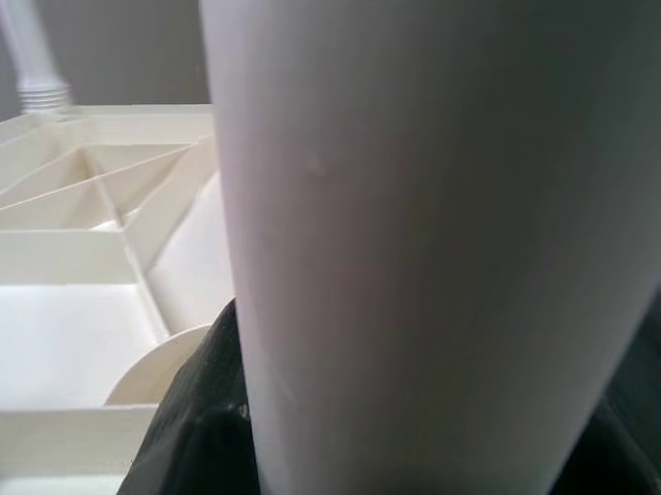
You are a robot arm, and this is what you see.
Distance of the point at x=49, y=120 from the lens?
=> About 45.6 centimetres.
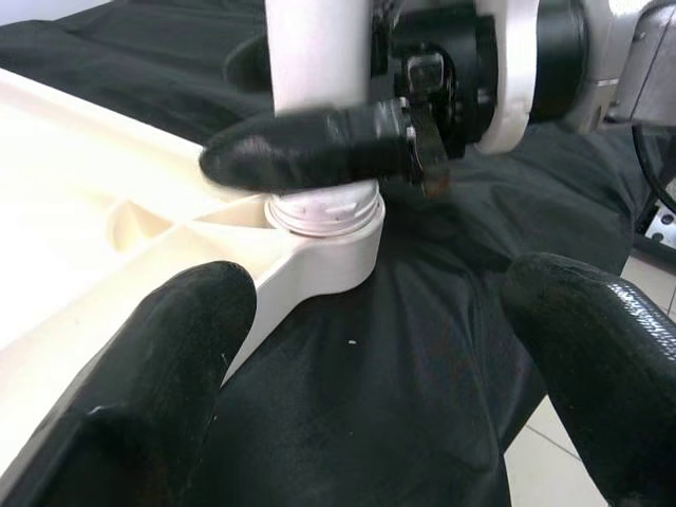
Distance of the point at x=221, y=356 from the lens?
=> About 7.8 centimetres.
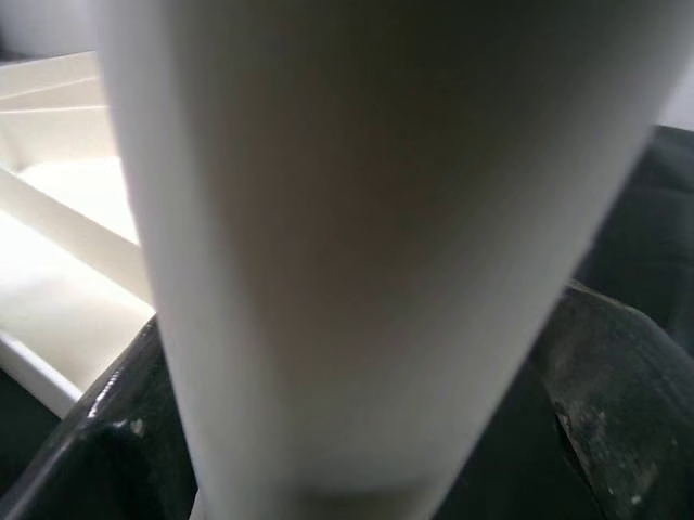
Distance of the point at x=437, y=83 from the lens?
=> About 5.5 centimetres.
